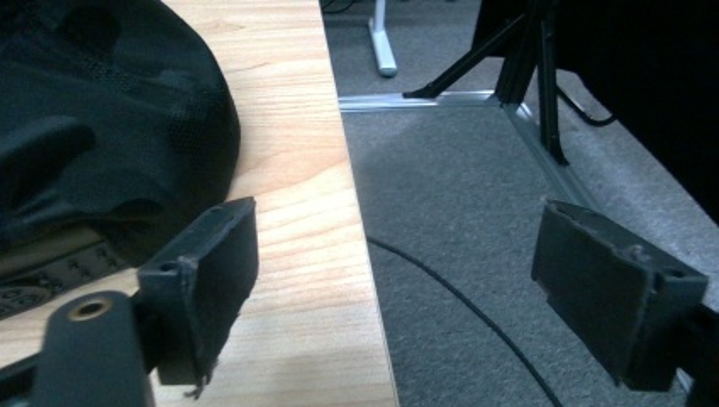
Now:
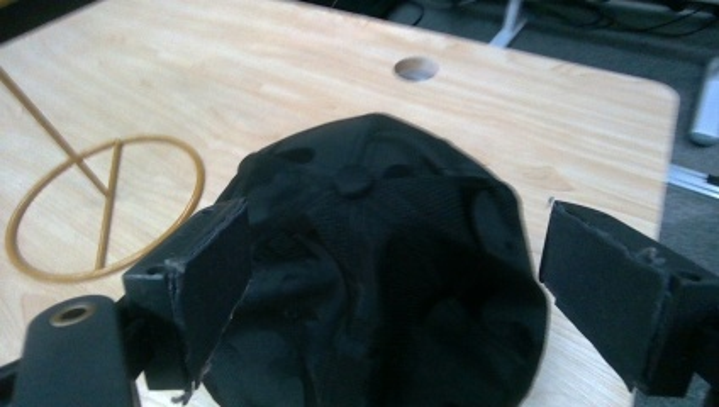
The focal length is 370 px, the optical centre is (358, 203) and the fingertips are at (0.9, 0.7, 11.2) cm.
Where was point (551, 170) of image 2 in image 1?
[220, 22]
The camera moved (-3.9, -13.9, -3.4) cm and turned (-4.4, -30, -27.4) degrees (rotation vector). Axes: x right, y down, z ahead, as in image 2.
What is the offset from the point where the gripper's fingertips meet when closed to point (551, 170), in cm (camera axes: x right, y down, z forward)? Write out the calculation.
Same point in image 1: (220, 22)
Lens distortion: small
Without the rotation = (220, 22) rotated by (4.4, 30, 27.4) degrees = (522, -14)
Parallax in y = -14 - 170 = -184 px
Pixels from centre = -14 - 203 = -217 px
Depth = (focal length * move down - pixels from centre * move ahead) / parallax = (370 * (-13.9) - (-217) * (-3.4)) / (-184) = (-5143 - 737.8) / (-184) = -5880.8 / (-184) = 32.0 cm
Right of the camera = (x - centre x) * depth / focal length = (551 - 358) * 32.0 / 370 = 16.7 cm
Down from the camera = (y - centre y) * depth / focal length = (170 - 203) * 32.0 / 370 = -2.9 cm
Offset = (right, down, depth) - fingertips = (16.7, -2.9, 32.0) - (0.9, 0.7, 11.2) = (15.8, -3.6, 20.8) cm
Between the fingers? no
